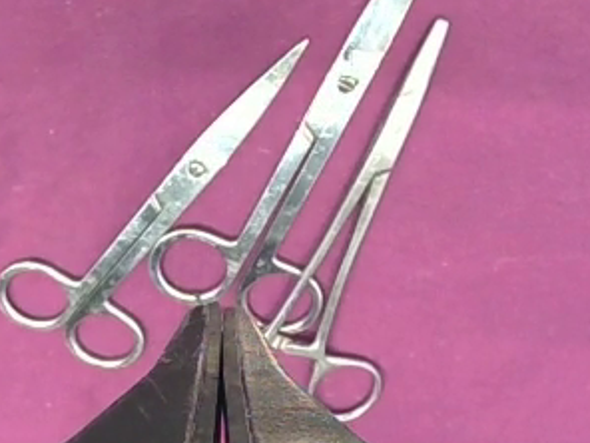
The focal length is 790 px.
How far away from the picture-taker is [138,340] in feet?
0.851

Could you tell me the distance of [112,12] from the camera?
0.197 m

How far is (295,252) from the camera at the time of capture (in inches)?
9.33

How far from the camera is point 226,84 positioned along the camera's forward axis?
207 millimetres

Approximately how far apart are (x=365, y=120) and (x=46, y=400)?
15.9cm

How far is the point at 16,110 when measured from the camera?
0.705ft

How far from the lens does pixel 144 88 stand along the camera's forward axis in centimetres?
20.9

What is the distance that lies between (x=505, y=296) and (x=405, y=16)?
0.307 feet

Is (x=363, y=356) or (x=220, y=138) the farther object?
(x=363, y=356)

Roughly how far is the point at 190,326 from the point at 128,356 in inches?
5.64

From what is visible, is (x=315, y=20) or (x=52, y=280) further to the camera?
(x=52, y=280)

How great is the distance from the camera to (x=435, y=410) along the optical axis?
0.271 metres

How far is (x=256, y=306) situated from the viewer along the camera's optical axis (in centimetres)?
25.0

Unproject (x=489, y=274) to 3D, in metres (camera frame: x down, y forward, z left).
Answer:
(0.016, 0.237, -0.057)

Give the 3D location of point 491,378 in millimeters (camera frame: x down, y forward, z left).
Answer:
(51, 261, -63)

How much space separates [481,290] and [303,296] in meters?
0.053

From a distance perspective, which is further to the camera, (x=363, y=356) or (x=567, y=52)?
(x=363, y=356)

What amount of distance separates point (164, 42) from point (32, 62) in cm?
3.7

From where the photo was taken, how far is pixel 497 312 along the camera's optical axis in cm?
24.5

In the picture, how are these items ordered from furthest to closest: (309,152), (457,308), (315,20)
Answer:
(457,308) > (309,152) > (315,20)

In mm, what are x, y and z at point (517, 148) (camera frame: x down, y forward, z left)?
(-19, 214, -59)

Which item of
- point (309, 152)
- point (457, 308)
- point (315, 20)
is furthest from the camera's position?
point (457, 308)

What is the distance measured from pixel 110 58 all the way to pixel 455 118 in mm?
92
